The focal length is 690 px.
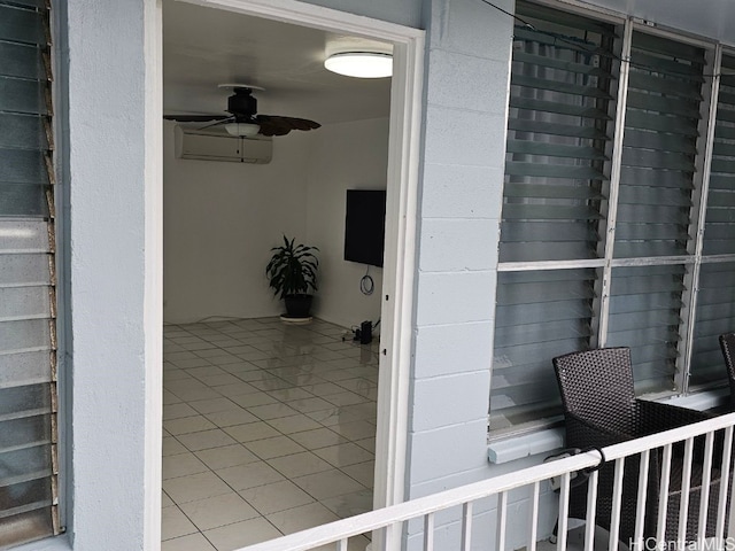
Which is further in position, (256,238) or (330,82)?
(256,238)

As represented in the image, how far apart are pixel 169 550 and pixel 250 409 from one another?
189 cm

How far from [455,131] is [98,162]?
1.27m

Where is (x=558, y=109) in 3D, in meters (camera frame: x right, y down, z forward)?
(0.80, -0.69, 2.87)

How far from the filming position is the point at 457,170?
254 centimetres

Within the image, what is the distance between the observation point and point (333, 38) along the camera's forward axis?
142 inches

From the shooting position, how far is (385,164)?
7.00 m

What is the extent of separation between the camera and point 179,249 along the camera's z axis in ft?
24.9

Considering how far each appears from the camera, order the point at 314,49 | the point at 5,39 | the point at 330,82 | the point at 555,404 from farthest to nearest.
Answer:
the point at 330,82 > the point at 314,49 > the point at 555,404 > the point at 5,39

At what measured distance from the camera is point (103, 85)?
5.98 ft

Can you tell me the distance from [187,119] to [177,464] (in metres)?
3.02

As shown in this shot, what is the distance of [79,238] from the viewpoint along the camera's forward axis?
1.83 m

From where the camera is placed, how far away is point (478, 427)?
2740 mm

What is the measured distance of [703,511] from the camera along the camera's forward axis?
2143mm

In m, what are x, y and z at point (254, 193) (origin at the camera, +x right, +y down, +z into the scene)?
(-1.32, -0.96, 8.02)

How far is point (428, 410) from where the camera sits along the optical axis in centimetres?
260

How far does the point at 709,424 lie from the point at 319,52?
2.90 m

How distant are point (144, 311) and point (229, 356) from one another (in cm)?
438

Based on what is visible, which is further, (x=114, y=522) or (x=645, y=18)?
(x=645, y=18)

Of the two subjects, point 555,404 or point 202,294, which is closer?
point 555,404

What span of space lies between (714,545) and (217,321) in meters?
6.34

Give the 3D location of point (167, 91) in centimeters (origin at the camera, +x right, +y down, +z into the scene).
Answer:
(-163, -150, 559)

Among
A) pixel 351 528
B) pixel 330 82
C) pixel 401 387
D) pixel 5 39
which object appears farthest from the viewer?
pixel 330 82
